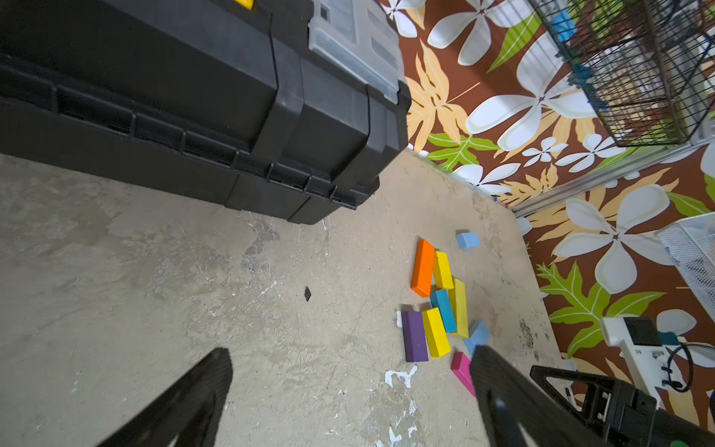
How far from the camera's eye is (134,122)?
0.484ft

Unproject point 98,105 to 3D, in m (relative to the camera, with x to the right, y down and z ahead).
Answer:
(-0.144, -0.060, 0.140)

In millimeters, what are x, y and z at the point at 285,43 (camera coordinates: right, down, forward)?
(-40, -95, 144)

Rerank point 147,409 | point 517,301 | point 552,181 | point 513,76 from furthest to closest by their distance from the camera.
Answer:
point 552,181, point 517,301, point 513,76, point 147,409

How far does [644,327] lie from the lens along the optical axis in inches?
11.70

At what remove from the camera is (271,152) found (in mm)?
183

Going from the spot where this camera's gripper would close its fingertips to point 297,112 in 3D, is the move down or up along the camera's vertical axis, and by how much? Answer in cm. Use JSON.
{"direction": "up", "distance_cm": 11.4}

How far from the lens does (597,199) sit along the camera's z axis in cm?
69.5

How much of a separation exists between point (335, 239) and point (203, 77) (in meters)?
0.234

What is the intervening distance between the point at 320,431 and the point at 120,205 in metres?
0.271

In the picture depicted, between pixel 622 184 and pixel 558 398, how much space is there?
661 millimetres

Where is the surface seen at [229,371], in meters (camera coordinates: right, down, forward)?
(-0.048, 0.054, 0.095)

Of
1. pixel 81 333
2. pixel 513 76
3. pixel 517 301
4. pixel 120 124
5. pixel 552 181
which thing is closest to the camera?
pixel 120 124

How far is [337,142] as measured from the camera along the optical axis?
0.619 ft

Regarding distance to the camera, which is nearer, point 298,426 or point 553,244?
point 298,426

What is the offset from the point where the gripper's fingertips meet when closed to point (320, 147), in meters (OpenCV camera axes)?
(-0.027, -0.103, 0.097)

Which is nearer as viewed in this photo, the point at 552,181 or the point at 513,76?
the point at 513,76

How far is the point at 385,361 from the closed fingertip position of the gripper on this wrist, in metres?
0.256

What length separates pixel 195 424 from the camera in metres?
0.080

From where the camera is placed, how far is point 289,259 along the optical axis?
11.52 inches

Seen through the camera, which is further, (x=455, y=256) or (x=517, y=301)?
(x=517, y=301)

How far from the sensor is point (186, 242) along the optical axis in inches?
9.36

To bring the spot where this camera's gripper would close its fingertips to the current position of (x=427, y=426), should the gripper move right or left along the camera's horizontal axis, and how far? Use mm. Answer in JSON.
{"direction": "right", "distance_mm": 93}

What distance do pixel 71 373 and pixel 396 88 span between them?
11.92 inches

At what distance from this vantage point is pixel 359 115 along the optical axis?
0.178 m

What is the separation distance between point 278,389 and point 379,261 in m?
0.198

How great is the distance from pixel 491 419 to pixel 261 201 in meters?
0.236
